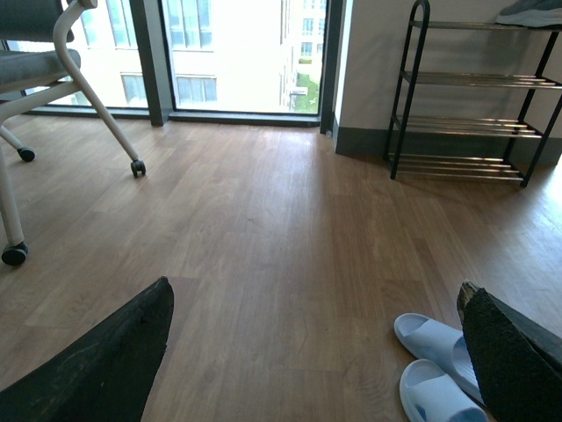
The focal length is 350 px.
Is the spot at column 13, row 326 farther from the camera than the spot at column 493, row 225? (Y/N)
Answer:
N
Checking: how far is the spot at column 515, row 368 from my camera right now, in millimetres?
Answer:
I'd estimate 77 mm.
In this image, is the spot at column 383, row 281 over 600 mm away from the camera? (Y/N)
Answer:
Y
Measured from the camera, is the spot at column 342, row 377 farther than the spot at column 420, row 287? (Y/N)
Answer:
N
Please compute the straight-line distance between the spot at column 342, row 377 and the spot at column 515, row 368. Use millimetres.
Answer:
It comes to 589 mm.
How distant is the spot at column 420, row 287 from the spot at column 13, row 326, in millimetres?
Answer:
It comes to 852 mm.
Distance, the spot at column 383, row 281 to the spot at column 493, row 225, in millimetres?
Answer:
It's about 451 mm.
